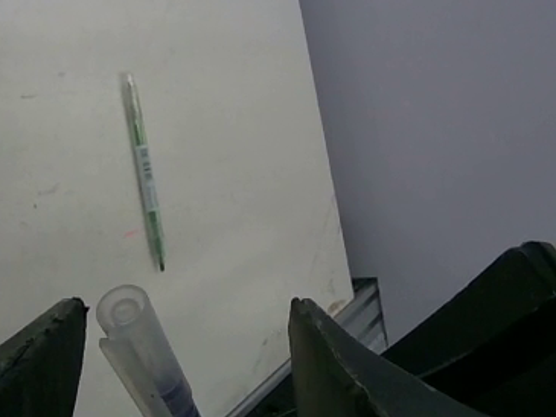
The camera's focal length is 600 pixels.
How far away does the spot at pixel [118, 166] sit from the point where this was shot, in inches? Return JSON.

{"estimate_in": 16.0}

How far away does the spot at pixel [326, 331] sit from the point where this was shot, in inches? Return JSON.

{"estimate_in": 4.5}

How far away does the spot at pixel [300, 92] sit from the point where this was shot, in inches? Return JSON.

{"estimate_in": 25.8}

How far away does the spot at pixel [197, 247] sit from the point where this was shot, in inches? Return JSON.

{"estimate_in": 18.7}

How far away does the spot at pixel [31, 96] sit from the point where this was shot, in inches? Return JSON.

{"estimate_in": 13.7}

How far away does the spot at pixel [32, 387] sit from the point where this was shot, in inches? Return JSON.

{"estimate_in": 3.7}

